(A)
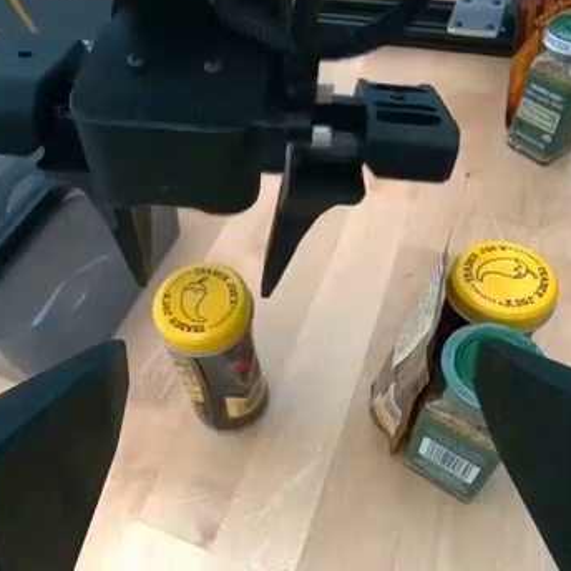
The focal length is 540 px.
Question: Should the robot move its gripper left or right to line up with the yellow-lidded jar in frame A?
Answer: Right.

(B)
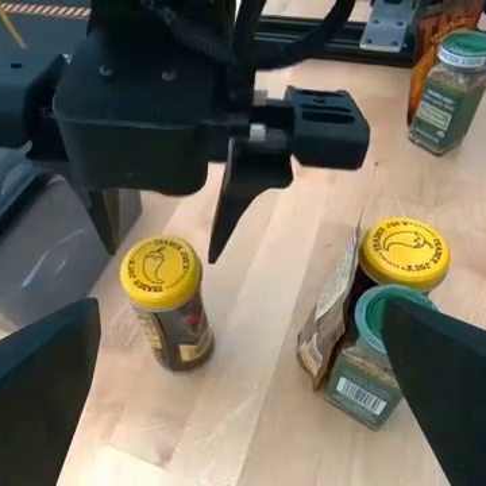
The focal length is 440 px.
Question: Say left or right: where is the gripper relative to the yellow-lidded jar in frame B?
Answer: Left.

